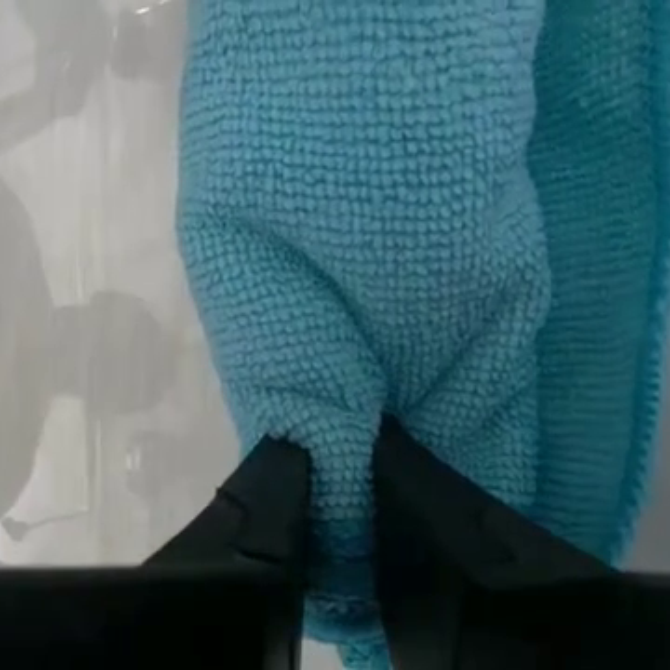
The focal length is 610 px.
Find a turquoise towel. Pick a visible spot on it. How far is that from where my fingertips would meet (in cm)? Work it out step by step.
Where the fingertips would meet: pixel (343, 441), depth ≈ 10.9 cm
Turquoise towel: pixel (428, 226), depth ≈ 8.2 cm
Forward = object depth − fingertip depth = 8.2 − 10.9 = -2.7 cm
Right of the fingertips ≈ 0.9 cm
Down from the fingertips ≈ -3.4 cm
Straight-line distance = √(forward² + right² + down²) = √((-2.7)² + 0.9² + (-3.4)²) = 4.4 cm
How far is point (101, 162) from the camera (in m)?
0.17
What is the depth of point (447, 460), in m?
0.09
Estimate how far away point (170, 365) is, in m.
0.15
